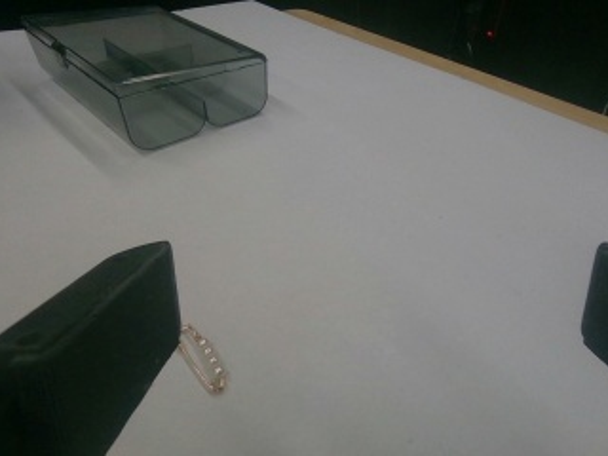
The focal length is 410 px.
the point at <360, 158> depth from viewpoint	32cm
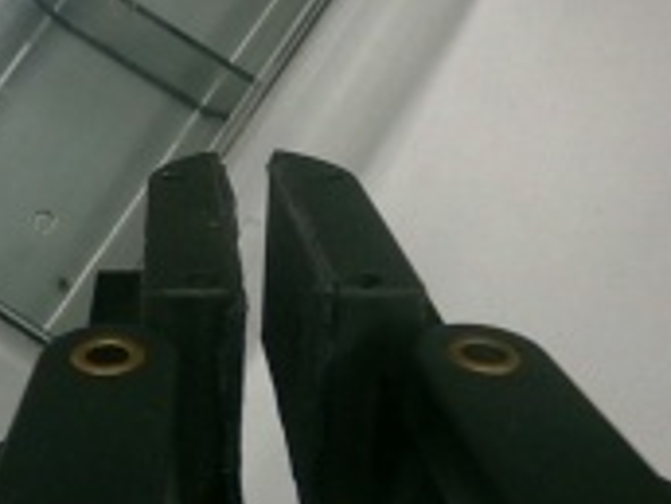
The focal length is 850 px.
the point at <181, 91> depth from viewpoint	18cm
